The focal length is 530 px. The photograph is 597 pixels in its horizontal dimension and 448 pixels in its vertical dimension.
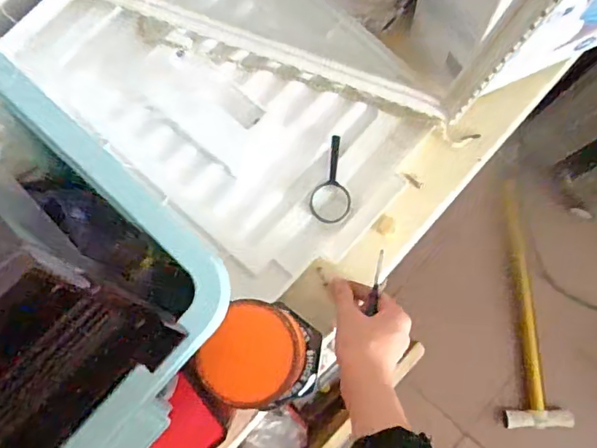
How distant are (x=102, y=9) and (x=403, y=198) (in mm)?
388

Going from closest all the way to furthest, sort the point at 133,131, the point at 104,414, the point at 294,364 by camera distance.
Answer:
the point at 104,414 < the point at 294,364 < the point at 133,131

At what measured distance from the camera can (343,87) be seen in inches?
23.02

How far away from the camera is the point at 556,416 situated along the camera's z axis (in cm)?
111.2

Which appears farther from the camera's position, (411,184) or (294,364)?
(411,184)

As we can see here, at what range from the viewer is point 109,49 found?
57.7 cm

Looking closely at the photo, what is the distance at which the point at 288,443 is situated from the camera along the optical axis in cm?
96.3

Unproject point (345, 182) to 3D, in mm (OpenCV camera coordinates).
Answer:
(49, -44, 564)

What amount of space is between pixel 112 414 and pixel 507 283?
1.049 meters

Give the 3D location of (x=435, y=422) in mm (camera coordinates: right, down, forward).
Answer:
(289, 419, 1128)

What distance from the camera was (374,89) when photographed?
0.582 meters

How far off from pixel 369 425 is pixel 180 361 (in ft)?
0.537

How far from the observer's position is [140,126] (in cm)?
55.9

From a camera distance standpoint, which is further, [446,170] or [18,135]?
[446,170]

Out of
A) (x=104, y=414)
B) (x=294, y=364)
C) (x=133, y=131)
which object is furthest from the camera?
(x=133, y=131)

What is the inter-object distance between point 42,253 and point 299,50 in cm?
36.3

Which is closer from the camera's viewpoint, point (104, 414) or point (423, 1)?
point (104, 414)

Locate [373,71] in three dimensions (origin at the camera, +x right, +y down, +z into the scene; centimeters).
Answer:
(8.2, -16.7, 58.4)

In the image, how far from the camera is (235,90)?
1.899 ft

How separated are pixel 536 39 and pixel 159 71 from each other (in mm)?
385

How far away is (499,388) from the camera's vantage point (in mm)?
1170

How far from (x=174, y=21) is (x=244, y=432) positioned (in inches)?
17.12

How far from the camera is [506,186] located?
122.0 cm
